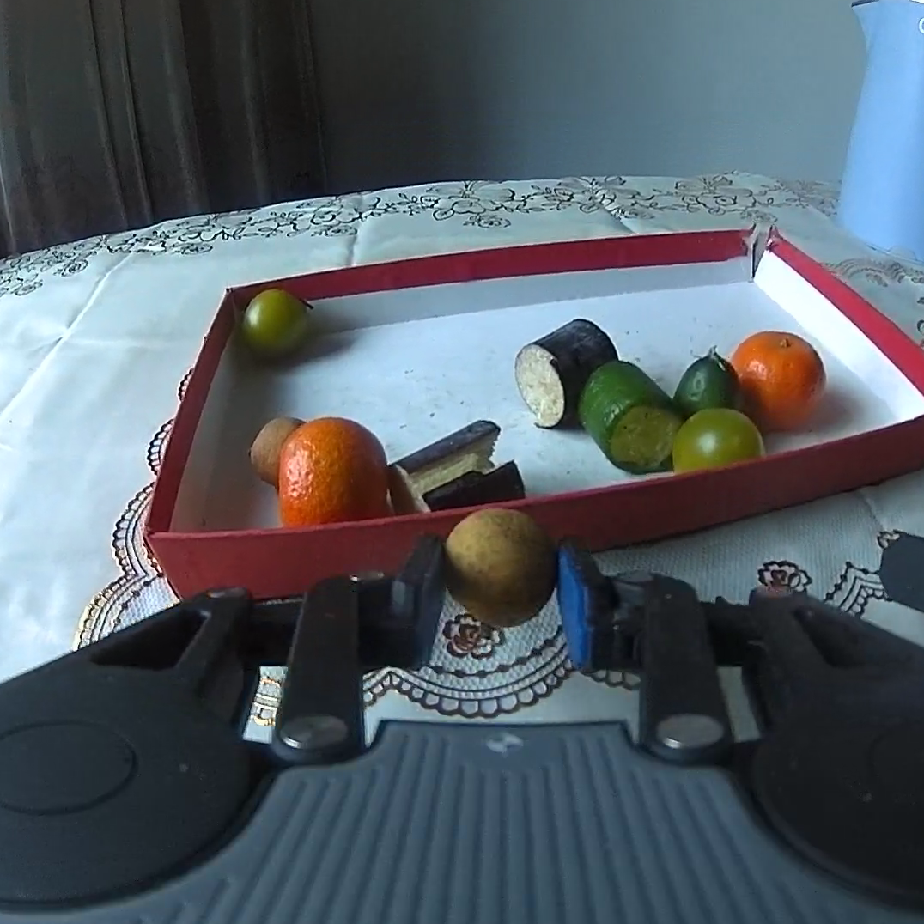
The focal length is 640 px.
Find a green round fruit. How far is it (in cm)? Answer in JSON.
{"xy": [715, 436], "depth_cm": 20.6}
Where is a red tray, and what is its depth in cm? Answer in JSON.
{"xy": [415, 348], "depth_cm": 31.8}
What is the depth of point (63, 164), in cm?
63.5
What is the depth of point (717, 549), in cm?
20.7
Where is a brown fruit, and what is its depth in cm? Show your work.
Location: (501, 556)
Edge pixels: (461, 604), (539, 526)
Size in pixels = √((539 - 461)² + (604 - 526)²) = 110 px
Physical size ≈ 2.3 cm
Depth = focal length · physical size / size in pixels = 640 · 2.3 / 110 = 13.4 cm
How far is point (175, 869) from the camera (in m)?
0.037
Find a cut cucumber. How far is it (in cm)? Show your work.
Location: (629, 413)
Edge pixels: (599, 448), (663, 391)
Size in pixels = √((663 - 599)² + (448 - 391)²) = 86 px
Physical size ≈ 3.1 cm
Depth = focal length · physical size / size in pixels = 640 · 3.1 / 86 = 23.1 cm
